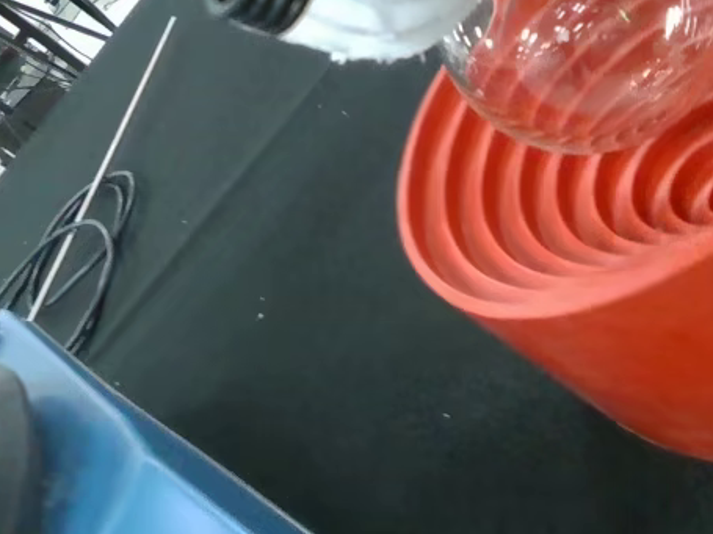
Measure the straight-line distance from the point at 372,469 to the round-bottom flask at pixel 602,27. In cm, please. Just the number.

12.0

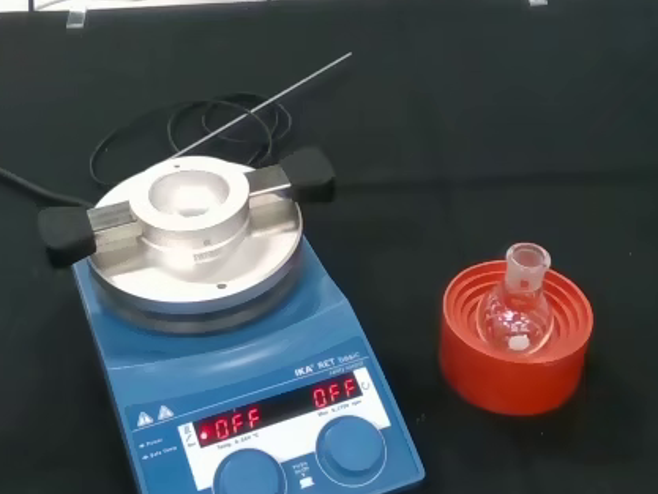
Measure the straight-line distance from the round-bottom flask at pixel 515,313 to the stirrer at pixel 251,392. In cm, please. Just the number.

17.5

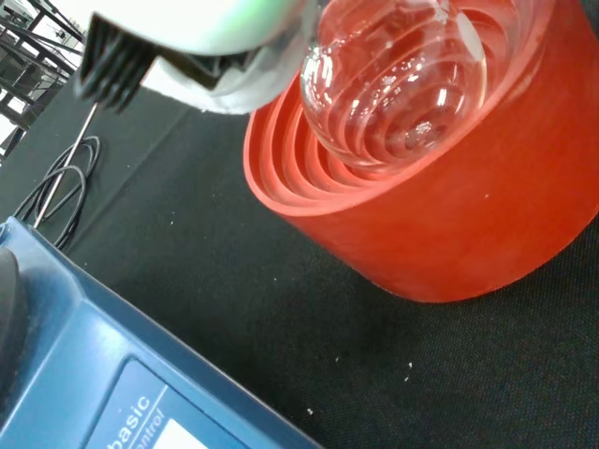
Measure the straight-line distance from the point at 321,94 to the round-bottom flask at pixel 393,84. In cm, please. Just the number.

1.9

